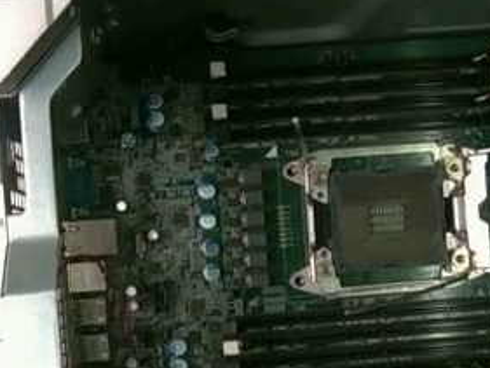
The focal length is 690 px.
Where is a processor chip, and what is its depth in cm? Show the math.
Position in the image: (389, 215)
Opposite edges: (333, 220), (444, 214)
Apparent size = √((444 - 333)² + (220 - 214)²) = 111 px
Real size ≈ 5.7 cm
Distance = focal length · real size / apparent size = 690 · 5.7 / 111 = 35.4 cm
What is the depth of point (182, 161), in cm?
34.9
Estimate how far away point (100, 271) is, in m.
0.322
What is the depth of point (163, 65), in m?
0.346
